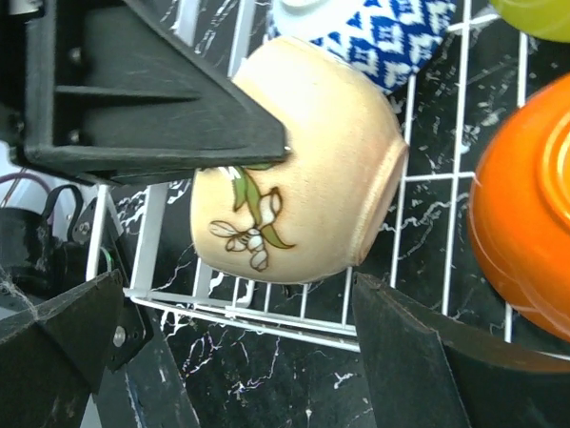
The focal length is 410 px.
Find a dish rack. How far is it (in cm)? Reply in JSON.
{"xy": [279, 324], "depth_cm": 30.4}
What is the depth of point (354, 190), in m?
0.15
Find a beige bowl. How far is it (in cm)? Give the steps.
Location: (286, 218)
Edge pixels: (257, 279), (342, 63)
Span in pixels = sqrt((342 - 257)^2 + (279 - 63)^2) = 232 px
Real span ≈ 9.2 cm
Distance from the camera = focal length * real span / span in pixels = 410 * 9.2 / 232 = 16.3 cm
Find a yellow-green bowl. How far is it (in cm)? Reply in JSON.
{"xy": [567, 21], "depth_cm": 17.3}
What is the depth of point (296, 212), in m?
0.15
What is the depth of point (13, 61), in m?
0.14
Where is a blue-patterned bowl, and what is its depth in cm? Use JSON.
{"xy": [382, 33], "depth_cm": 21.0}
